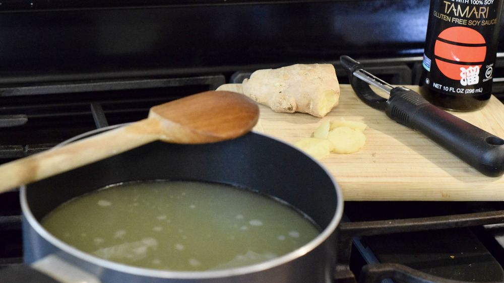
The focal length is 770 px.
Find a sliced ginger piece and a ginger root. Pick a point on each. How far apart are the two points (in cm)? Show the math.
Sliced ginger piece: pixel (346, 140), depth ≈ 54.2 cm
Ginger root: pixel (296, 88), depth ≈ 59.2 cm
Difference across the image ≈ 5.2 cm
Depth difference = 59.2 - 54.2 = 5.0 cm
Total distance = sqrt(difference across the image^2 + depth difference^2) = sqrt(5.2^2 + 5.0^2) = 7.2 cm
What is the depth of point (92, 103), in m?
0.609
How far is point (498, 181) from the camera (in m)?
0.522
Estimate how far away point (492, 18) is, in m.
0.567
